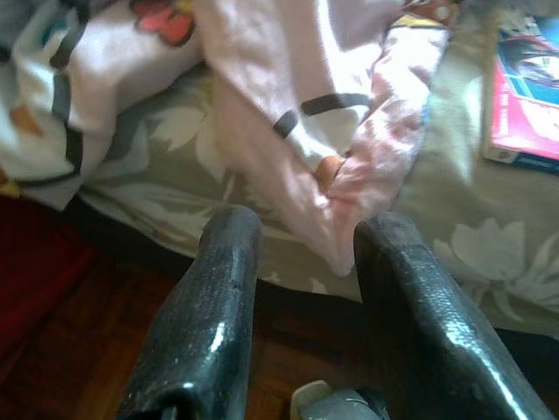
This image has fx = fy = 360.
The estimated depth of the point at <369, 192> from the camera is 9.1 inches.
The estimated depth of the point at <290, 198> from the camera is 9.2 inches.
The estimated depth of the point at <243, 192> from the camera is 10.8 inches.
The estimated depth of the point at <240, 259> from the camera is 2.8 inches.
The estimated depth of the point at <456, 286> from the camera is 2.5 inches.
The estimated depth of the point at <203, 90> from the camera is 10.3 inches.
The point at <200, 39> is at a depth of 9.2 inches.
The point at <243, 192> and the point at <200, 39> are 4.3 inches apart.
